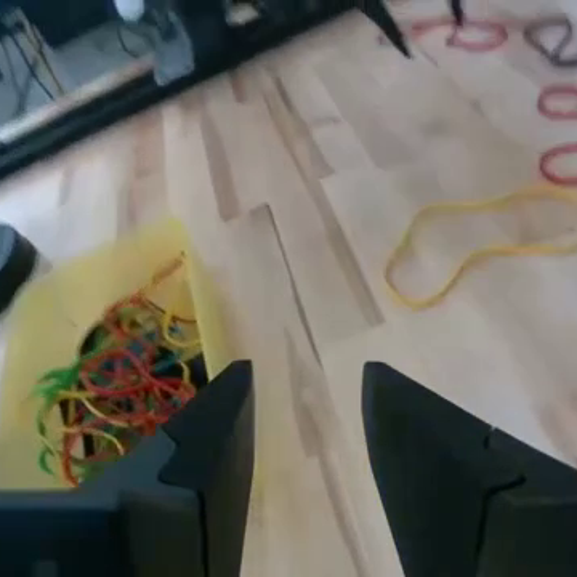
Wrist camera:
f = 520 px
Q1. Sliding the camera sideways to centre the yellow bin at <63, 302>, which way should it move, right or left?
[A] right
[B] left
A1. B

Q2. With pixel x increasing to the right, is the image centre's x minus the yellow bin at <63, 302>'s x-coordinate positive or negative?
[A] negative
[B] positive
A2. B

